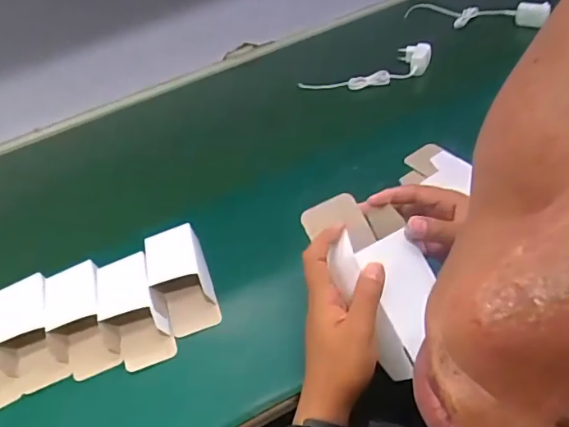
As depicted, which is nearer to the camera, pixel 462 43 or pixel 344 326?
pixel 344 326

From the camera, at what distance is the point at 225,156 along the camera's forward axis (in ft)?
4.186

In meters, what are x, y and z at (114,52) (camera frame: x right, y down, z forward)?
(-0.385, -0.366, 1.148)

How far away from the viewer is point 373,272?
16.83 inches

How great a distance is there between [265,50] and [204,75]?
15.8cm

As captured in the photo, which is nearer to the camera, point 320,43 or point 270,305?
point 270,305

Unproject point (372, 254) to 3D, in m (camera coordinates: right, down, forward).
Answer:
(0.077, 0.036, 0.443)

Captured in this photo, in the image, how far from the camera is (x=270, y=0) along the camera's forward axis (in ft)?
4.064

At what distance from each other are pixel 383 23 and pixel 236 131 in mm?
435

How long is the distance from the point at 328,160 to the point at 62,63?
0.687m

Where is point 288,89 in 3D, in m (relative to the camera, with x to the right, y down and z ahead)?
(0.010, -0.303, 1.233)

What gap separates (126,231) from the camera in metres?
1.497

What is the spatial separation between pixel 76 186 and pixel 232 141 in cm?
43.7

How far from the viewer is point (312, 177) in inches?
31.77

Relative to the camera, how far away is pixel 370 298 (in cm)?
41.6

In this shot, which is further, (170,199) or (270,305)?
(170,199)

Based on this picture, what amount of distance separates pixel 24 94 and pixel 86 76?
15.3cm

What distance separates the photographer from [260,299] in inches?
25.36

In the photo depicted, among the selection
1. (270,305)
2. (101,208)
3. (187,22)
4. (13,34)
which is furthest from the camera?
(101,208)

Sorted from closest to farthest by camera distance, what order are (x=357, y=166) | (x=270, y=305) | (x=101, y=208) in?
(x=270, y=305) → (x=357, y=166) → (x=101, y=208)

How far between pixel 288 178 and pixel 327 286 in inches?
15.36

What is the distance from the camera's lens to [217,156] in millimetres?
1272

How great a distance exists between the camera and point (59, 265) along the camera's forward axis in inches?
59.47
